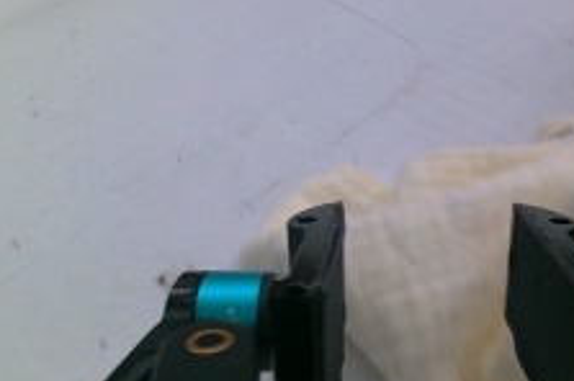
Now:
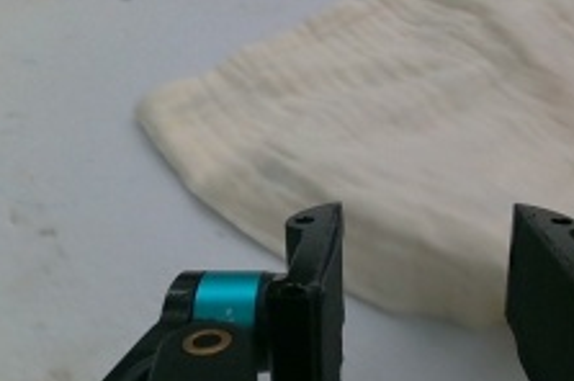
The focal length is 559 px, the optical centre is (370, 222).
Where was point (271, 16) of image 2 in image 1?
[77, 122]
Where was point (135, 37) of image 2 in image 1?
out of view
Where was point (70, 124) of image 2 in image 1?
out of view
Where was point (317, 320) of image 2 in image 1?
on the gripper
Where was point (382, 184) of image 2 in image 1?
hidden
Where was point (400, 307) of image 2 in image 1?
out of view
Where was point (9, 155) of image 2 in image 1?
out of view
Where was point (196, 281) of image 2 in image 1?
on the gripper
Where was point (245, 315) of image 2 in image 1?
on the gripper
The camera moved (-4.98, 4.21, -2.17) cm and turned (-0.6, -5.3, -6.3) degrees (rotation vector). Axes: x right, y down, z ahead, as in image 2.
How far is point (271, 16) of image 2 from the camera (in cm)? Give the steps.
Same point in image 1: (77, 122)
Lens distortion: small
Corrected for the turn = (77, 122) rotated by (0.6, 5.3, 6.3) degrees = (152, 93)
Parallax in x = 152 - 271 = -119 px
Pixels from centre = 152 - 370 = -218 px
Depth = (focal length * move right - pixels from centre * move ahead) / parallax = (559 * (-4.98) - (-218) * (-2.17)) / (-119) = (-2783.82 - 473.06) / (-119) = -3256.88 / (-119) = 27.4 cm
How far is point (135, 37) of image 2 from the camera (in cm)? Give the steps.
Same point in image 1: out of view, so can't triangulate
Depth by eye ~ 25.6 cm
